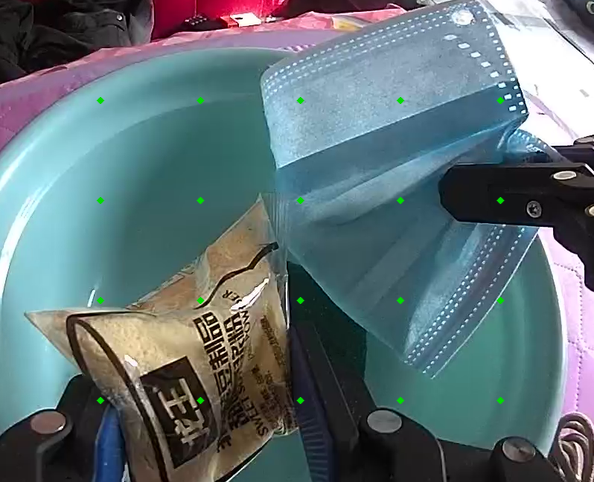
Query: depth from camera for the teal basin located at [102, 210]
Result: approximately 22.9 centimeters
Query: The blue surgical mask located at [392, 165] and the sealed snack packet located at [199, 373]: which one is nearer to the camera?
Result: the sealed snack packet
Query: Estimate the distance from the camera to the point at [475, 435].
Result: approximately 18.0 centimeters
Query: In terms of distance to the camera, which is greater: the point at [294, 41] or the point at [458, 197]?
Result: the point at [294, 41]
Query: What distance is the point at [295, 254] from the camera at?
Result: approximately 15.6 centimeters
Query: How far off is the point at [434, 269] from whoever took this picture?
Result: approximately 15.5 centimeters
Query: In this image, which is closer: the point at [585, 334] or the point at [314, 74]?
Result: the point at [314, 74]
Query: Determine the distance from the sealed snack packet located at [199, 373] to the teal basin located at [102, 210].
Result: approximately 16.5 centimeters
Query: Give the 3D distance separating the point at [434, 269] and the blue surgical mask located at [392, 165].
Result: approximately 4.1 centimeters
